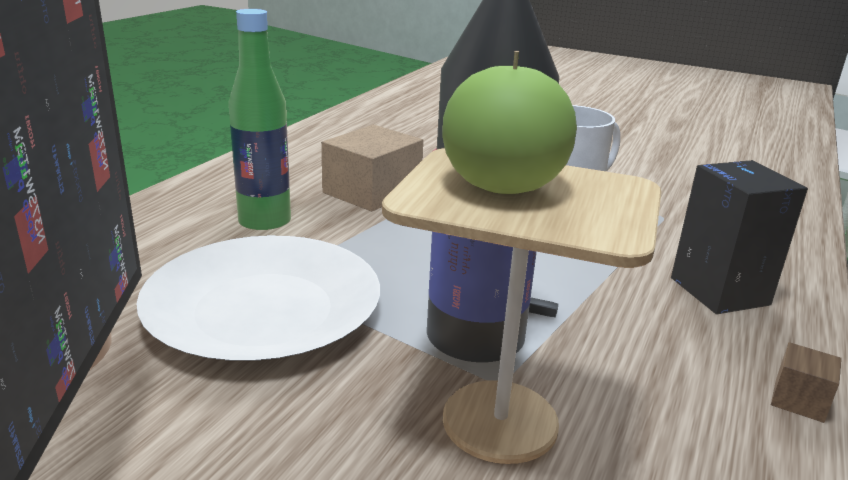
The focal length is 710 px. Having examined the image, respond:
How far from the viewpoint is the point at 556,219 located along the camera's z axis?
413 mm

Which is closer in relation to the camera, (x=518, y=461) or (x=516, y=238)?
(x=516, y=238)

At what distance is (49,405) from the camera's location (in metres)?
0.349

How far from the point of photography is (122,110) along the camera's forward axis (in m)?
3.614

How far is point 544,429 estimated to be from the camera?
515 mm

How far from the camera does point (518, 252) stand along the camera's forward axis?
1.506ft

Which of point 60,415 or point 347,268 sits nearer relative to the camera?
point 60,415

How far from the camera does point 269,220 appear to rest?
31.22 inches

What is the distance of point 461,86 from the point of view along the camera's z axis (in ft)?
1.390

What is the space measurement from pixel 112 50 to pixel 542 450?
4.970 metres

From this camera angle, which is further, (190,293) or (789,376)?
(190,293)

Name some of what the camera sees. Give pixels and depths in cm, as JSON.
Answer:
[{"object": "cube", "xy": [807, 382], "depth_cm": 54.1}, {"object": "box", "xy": [368, 164], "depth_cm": 82.7}]

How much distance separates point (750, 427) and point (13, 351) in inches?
19.38

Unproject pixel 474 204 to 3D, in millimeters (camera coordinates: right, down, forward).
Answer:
(30, -21, 426)

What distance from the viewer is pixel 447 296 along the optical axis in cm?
57.9

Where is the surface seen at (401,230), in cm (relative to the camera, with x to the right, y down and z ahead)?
(-2.6, -1.1, 81.0)

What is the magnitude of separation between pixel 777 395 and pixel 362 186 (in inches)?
19.29

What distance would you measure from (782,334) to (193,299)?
541mm
